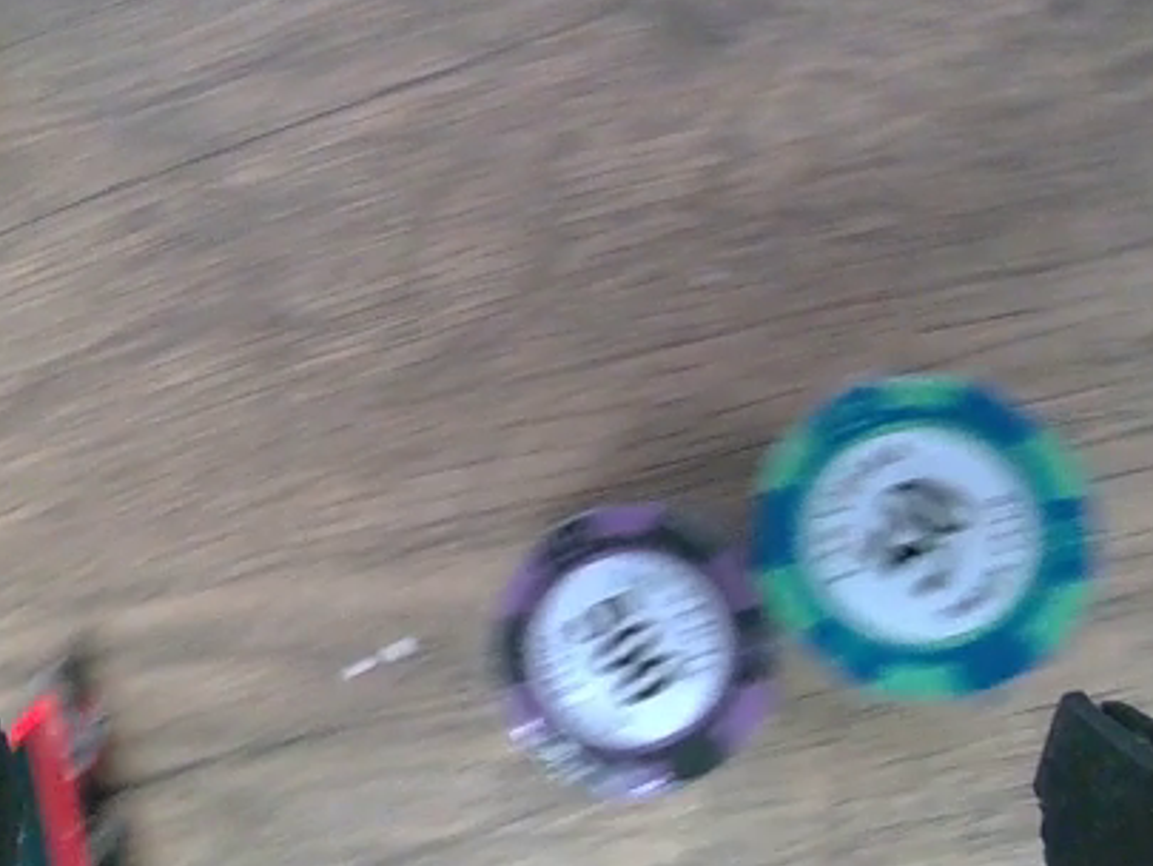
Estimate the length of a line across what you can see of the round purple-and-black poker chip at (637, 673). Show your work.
Real size ≈ 4.0 cm
Endpoints: (610, 507), (658, 793)
Apparent size = sqrt((658 - 610)^2 + (793 - 507)^2) = 290 px
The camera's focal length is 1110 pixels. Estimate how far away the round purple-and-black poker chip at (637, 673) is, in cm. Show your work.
Depth = focal length * real size / apparent size = 1110 * 4.0 / 290 = 15.3 cm
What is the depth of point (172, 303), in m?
0.21
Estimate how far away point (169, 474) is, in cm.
20.7
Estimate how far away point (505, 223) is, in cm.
19.8
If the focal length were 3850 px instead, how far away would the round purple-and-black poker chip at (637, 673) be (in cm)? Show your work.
Depth = focal length * real size / apparent size = 3850 * 4.0 / 290 = 53.1 cm
